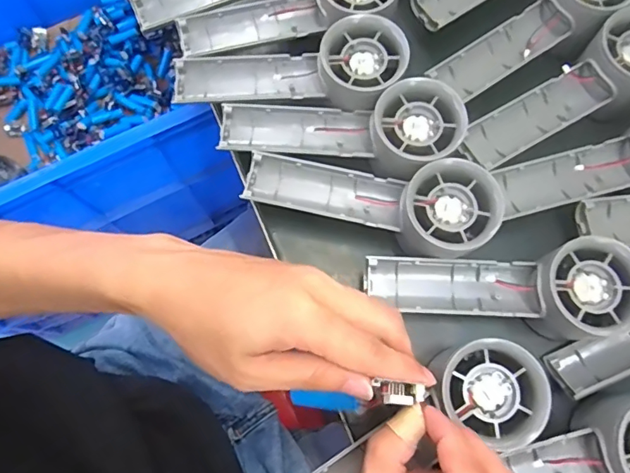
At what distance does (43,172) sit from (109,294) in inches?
10.56

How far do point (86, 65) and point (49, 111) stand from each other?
0.312ft

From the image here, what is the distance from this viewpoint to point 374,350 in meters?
0.241

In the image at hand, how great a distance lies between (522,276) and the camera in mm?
311

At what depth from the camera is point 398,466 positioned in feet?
0.783

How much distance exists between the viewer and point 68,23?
32.73 inches

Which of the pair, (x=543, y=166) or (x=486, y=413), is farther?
(x=543, y=166)

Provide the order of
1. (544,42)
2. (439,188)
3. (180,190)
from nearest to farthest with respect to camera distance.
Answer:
(439,188) < (544,42) < (180,190)

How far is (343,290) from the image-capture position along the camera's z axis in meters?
0.248

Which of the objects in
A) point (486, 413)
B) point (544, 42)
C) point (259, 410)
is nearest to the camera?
point (486, 413)

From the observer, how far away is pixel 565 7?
1.113 feet

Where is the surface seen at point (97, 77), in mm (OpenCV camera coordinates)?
(-355, -260, 803)

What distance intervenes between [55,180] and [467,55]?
1.256 ft

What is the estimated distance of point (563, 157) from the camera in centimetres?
32.8

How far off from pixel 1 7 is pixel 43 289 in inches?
28.57

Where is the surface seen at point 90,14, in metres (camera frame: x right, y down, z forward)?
(-0.379, -0.375, 0.829)

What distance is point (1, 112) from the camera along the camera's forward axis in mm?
806

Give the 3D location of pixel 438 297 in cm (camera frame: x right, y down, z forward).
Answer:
(7.8, 3.9, 31.2)

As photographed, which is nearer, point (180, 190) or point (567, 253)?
point (567, 253)

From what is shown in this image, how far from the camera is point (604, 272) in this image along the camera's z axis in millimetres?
290

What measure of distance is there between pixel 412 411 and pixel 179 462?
0.752 ft

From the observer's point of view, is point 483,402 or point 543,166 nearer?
point 483,402

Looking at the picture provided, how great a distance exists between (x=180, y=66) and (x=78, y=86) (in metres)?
0.540
